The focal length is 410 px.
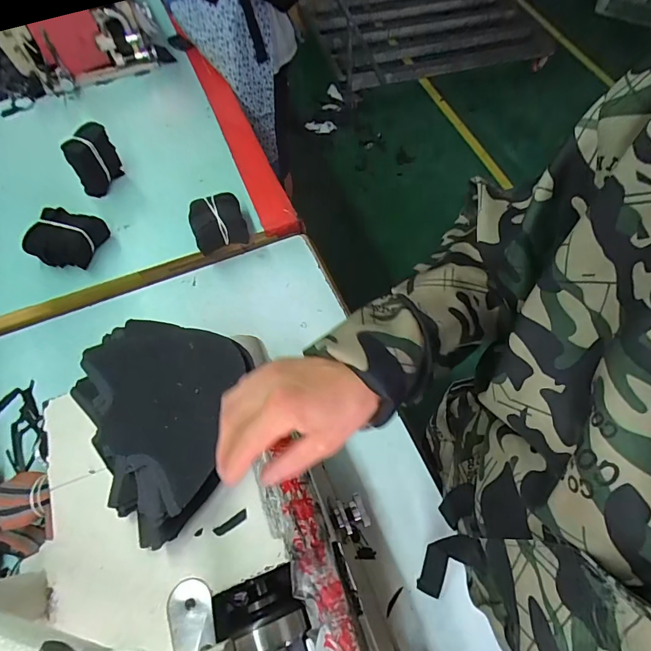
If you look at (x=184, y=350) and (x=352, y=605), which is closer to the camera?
(x=352, y=605)

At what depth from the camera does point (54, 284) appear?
2.062 ft

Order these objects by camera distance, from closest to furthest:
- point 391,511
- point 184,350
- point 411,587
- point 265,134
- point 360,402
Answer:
1. point 360,402
2. point 184,350
3. point 411,587
4. point 391,511
5. point 265,134

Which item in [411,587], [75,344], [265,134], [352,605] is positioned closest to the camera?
[352,605]

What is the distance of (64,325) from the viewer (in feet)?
2.00

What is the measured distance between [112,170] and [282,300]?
379 mm

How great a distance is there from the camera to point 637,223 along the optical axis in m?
0.22

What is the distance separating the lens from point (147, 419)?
0.36m

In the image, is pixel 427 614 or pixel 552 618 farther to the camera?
pixel 427 614

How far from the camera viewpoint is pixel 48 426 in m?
0.39

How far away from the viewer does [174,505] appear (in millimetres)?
321

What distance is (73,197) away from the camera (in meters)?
0.72

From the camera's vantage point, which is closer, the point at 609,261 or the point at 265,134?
the point at 609,261

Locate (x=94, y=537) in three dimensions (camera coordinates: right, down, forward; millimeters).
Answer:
(-197, 181, 347)

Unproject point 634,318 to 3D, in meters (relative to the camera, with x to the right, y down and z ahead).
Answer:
(0.149, -0.003, 0.194)

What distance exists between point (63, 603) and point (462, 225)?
1.580 feet

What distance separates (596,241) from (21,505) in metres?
0.59

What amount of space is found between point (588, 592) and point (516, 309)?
186 millimetres

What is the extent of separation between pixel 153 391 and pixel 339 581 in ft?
0.76

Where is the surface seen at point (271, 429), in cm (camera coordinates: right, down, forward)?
(-3.6, 7.0, 27.2)

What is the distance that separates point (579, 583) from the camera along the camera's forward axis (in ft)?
0.73

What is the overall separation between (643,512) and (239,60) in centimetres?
92.3

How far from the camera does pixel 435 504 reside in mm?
480
